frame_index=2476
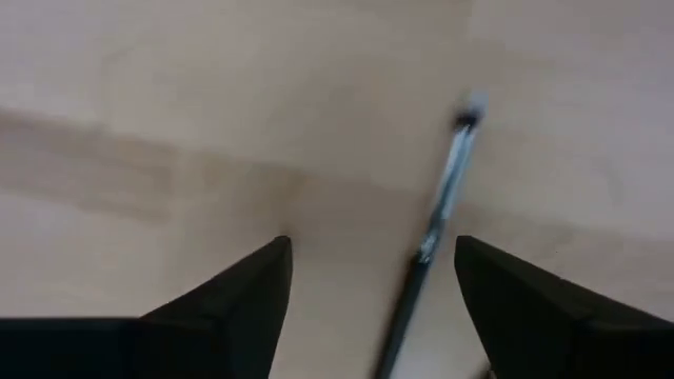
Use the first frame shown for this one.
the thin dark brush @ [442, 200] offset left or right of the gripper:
25 millimetres to the right.
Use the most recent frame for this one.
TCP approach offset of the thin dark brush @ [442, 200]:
12 millimetres.
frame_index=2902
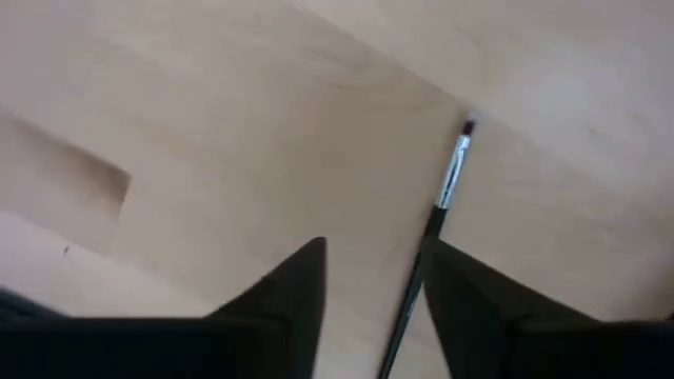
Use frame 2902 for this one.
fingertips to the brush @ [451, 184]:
57 millimetres.
